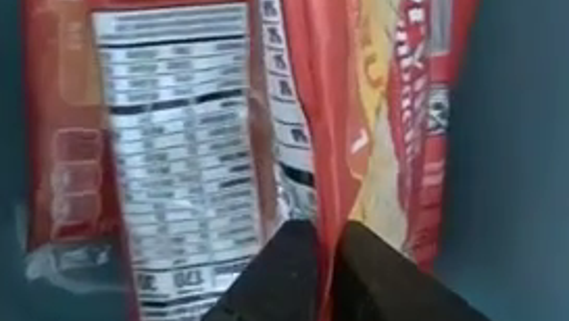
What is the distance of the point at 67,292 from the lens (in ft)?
0.697

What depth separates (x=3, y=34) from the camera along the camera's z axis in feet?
0.605

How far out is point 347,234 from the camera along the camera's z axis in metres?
0.097

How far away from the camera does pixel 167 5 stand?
146 mm

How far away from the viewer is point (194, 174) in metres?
0.153

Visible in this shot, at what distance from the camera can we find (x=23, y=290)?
0.675 ft

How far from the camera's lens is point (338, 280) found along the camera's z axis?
91 millimetres

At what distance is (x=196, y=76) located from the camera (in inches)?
5.85
